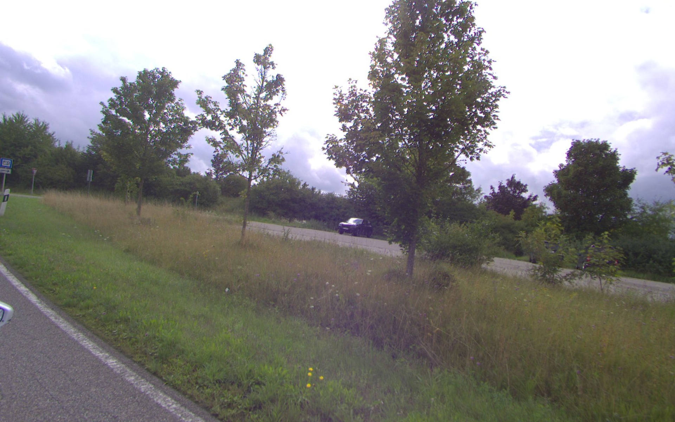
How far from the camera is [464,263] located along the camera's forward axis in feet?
40.8

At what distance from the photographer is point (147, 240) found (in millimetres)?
10205

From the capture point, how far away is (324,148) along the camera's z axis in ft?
26.9

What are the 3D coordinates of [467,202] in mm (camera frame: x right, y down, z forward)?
(13534, -1848, 36560)

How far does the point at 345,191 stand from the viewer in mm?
40629

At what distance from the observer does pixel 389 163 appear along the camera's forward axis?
24.9 ft

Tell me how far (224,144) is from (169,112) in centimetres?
810

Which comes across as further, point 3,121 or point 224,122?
point 3,121

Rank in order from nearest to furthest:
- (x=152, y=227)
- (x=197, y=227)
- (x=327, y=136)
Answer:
(x=327, y=136) → (x=152, y=227) → (x=197, y=227)

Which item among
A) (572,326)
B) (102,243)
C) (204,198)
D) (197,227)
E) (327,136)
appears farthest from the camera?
(204,198)

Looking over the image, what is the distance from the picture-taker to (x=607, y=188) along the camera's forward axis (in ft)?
97.2

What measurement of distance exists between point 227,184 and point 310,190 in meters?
13.8

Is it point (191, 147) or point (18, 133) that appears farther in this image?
point (18, 133)

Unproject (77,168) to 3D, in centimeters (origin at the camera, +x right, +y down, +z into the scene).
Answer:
(-3276, -621, 4351)

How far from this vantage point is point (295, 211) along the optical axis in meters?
40.7

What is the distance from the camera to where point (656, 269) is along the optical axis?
79.6 ft

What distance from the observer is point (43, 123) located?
4605 centimetres

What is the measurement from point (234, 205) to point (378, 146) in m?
37.9

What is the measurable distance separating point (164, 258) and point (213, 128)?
4.21m

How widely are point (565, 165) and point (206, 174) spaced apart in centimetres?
4435

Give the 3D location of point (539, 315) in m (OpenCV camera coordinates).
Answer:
(4.15, 1.89, 7.17)

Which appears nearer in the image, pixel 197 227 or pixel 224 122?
pixel 224 122

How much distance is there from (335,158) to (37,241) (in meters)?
8.04
